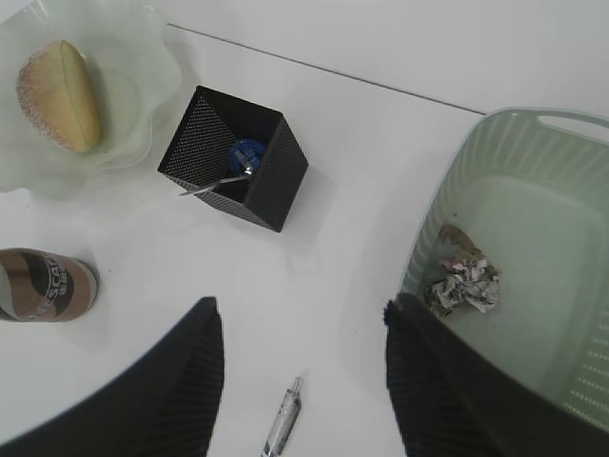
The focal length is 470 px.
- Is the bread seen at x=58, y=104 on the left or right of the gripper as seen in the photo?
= left
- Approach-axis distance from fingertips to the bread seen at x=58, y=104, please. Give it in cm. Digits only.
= 34.5
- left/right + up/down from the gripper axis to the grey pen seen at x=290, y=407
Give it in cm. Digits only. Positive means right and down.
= (-0.6, 22.8)
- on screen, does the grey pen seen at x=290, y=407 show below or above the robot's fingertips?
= below
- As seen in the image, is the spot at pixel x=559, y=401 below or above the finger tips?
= below
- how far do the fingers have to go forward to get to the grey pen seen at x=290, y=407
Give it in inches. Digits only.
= 7.1
